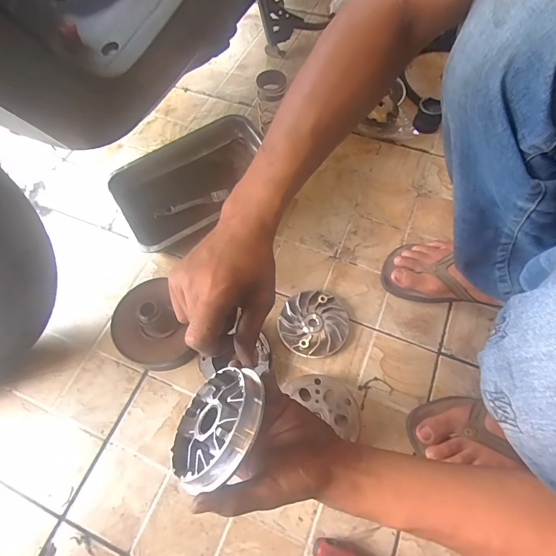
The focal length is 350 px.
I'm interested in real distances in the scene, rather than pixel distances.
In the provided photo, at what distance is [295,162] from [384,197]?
41.2cm

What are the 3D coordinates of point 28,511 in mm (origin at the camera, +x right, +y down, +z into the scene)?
(-332, 311, 460)

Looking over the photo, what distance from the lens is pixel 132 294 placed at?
1.799 ft

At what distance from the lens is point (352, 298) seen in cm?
57.7

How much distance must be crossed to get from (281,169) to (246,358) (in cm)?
16.7

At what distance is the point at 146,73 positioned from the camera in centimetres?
43.2

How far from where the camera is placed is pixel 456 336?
0.541 m

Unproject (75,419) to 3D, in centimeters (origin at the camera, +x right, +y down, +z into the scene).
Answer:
(-29.5, 20.6, 50.4)

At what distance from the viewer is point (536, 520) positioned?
0.263 m

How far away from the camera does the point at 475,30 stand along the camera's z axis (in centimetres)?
23.6

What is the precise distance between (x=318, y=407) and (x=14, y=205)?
45.6 centimetres

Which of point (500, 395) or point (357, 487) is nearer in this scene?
point (500, 395)

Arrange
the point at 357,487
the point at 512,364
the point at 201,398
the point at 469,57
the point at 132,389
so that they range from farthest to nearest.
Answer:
the point at 132,389 → the point at 201,398 → the point at 357,487 → the point at 469,57 → the point at 512,364

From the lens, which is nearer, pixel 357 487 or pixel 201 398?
pixel 357 487

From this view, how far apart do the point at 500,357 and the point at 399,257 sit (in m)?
0.421

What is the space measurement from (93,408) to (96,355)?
0.264 ft

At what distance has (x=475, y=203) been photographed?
1.168 ft

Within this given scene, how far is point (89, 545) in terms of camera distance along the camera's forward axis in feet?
1.440

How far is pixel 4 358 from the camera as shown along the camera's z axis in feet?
1.567

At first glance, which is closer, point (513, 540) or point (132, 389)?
point (513, 540)

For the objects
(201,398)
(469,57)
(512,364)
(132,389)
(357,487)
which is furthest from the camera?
(132,389)

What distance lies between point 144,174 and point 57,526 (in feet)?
1.887

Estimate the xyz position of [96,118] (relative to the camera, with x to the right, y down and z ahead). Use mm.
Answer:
(-212, -186, 406)
